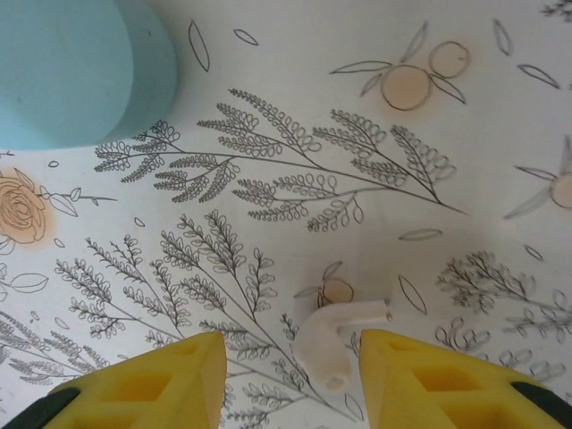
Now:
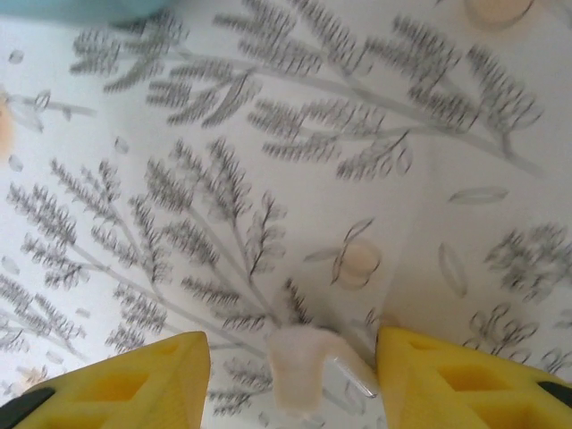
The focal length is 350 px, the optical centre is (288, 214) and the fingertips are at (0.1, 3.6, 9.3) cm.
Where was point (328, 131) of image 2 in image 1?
[296, 197]
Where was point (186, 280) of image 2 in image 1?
[202, 322]
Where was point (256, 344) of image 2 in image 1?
[265, 370]
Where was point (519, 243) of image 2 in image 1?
[459, 269]
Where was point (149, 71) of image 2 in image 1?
[154, 165]
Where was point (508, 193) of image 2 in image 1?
[442, 231]
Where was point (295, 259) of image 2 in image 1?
[286, 298]
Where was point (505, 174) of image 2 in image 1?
[437, 217]
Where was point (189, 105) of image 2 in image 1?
[187, 188]
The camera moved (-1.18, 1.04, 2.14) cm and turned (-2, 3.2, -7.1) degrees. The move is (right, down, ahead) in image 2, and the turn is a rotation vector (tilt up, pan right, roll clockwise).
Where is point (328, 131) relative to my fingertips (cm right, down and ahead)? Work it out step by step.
Same point in image 1: (296, 197)
Lens distortion: small
Without the rotation = (296, 197) rotated by (2, -3.2, 7.1) degrees = (279, 185)
Disparity in y = 185 − 131 = 54 px
Pixels from centre = 185 − 214 = -29 px
Depth = (focal length × move down − pixels from centre × move ahead) ÷ disparity = (350 × 1.04 − (-29) × 2.14) ÷ 54 = (364 − (-62.06)) ÷ 54 = 426.06 ÷ 54 = 7.9 cm
Right of the camera = (x − centre x) × depth ÷ focal length = (328 − 288) × 7.9 ÷ 350 = 0.9 cm
Down from the camera = (y − centre y) × depth ÷ focal length = (131 − 214) × 7.9 ÷ 350 = -1.9 cm
Offset = (right, down, depth) − fingertips = (0.9, -1.9, 7.9) − (0.1, 3.6, 9.3) = (0.8, -5.5, -1.4) cm
Between the fingers? no
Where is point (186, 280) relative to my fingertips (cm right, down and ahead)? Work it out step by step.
Same point in image 1: (202, 322)
Lens distortion: small
Without the rotation = (202, 322) rotated by (2, -3.2, 7.1) degrees = (170, 298)
Disparity in y = 298 − 280 = 18 px
Pixels from centre = 298 − 214 = 84 px
Depth = (focal length × move down − pixels from centre × move ahead) ÷ disparity = (350 × 1.04 − 84 × 2.14) ÷ 18 = (364 − 179.76) ÷ 18 = 184.24 ÷ 18 = 10.2 cm
Right of the camera = (x − centre x) × depth ÷ focal length = (186 − 288) × 10.2 ÷ 350 = -3.0 cm
Down from the camera = (y − centre y) × depth ÷ focal length = (280 − 214) × 10.2 ÷ 350 = 1.9 cm
Offset = (right, down, depth) − fingertips = (-3.0, 1.9, 10.2) − (0.1, 3.6, 9.3) = (-3.1, -1.7, 0.9) cm
Between the fingers? no
